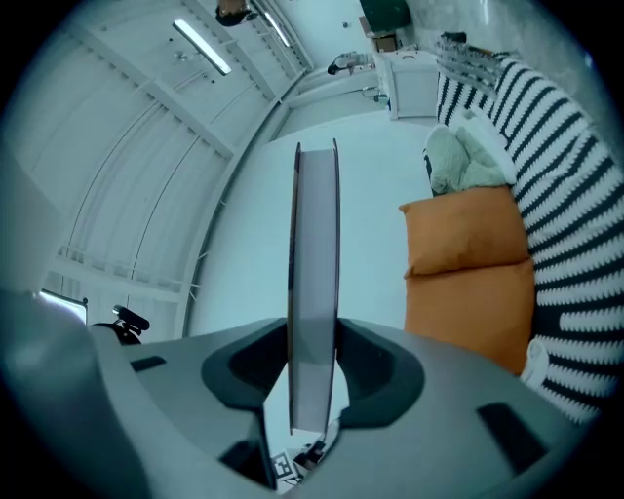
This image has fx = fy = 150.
The camera sees the spot at pixel (302, 280) at a depth of 9.6 centimeters.
The spot at pixel (343, 134) lies at roughly 109.2 centimeters from the camera.
The distance from the camera to the spot at pixel (277, 272) comes out to 94.3 centimeters.
The distance separating the spot at pixel (324, 257) and the spot at pixel (302, 280) is roughly 2.1 centimeters.
Seen from the camera, the spot at pixel (403, 249) lies at a depth of 65.7 centimeters.
